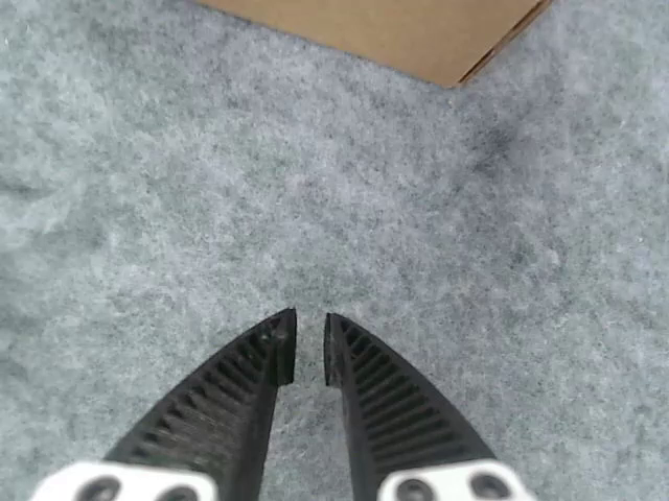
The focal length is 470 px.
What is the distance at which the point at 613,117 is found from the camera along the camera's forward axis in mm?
236

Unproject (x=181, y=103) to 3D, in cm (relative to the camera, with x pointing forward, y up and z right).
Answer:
(19.7, 5.9, -6.1)

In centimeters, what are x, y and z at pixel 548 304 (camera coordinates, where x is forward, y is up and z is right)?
(22.3, -2.8, 10.2)

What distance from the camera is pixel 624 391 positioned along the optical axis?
22.7 centimetres

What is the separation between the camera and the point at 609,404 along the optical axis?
8.88 inches

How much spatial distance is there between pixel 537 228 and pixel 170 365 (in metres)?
0.174

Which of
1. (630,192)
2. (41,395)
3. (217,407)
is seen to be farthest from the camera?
(630,192)

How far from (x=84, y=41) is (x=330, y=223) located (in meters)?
0.124

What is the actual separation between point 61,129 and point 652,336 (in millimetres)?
281

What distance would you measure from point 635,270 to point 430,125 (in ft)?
0.406

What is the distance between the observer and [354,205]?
210 millimetres

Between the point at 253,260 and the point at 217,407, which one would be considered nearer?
the point at 217,407

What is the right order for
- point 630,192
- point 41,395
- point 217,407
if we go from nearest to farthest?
point 217,407 → point 41,395 → point 630,192

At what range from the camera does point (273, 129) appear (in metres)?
0.204

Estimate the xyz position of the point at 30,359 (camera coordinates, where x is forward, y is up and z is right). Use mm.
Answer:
(171, -41, -107)

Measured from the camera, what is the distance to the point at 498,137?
0.737 ft

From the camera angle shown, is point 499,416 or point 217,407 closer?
point 217,407

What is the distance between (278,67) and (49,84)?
91 millimetres

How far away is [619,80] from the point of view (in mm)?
238

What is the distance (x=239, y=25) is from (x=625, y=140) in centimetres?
19.3

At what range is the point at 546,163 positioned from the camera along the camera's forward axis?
0.228m

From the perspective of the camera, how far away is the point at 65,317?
17.6cm

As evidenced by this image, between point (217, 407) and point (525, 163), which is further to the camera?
point (525, 163)
